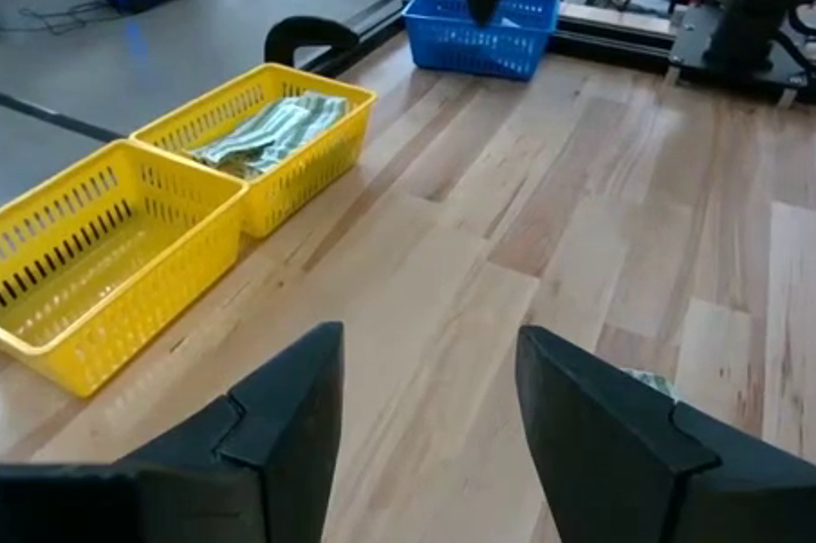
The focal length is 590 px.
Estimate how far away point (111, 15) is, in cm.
322.7
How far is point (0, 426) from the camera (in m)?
0.29
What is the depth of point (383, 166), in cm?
48.4
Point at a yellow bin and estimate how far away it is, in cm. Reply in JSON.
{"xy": [73, 273], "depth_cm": 37.2}
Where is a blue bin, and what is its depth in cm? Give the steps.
Pixel: (497, 49)
Edge pixels: (405, 25), (547, 39)
Span in pixels = sqrt((547 - 405)^2 + (39 - 25)^2) = 143 px
Physical span: about 14.3 cm
Depth = focal length * physical span / span in pixels = 590 * 14.3 / 143 = 59.0 cm
